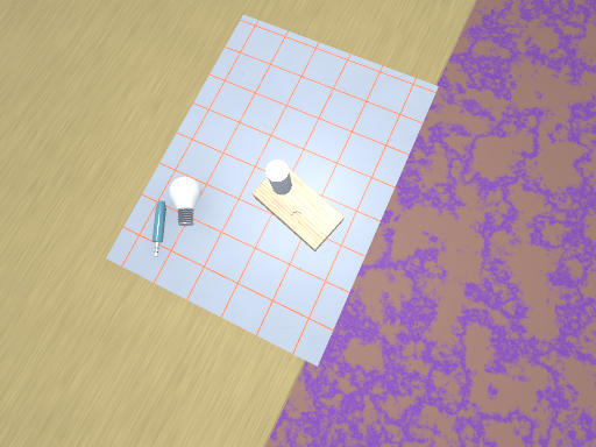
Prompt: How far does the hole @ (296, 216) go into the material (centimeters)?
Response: 0.3

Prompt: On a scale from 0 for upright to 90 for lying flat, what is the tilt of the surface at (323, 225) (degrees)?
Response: 90

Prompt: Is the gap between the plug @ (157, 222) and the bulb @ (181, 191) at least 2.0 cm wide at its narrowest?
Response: No.

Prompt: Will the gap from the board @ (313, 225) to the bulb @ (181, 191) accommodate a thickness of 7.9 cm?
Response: No.

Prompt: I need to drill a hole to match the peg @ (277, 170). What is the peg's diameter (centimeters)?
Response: 1.8

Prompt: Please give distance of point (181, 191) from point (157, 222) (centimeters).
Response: 4.1

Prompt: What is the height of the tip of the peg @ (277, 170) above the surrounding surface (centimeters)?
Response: 3.7

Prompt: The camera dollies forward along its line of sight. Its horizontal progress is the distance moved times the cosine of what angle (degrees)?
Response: 79

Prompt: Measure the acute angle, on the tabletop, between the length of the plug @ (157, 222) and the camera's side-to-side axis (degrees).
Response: 89

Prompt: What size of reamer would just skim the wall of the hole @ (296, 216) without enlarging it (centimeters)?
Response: 0.9

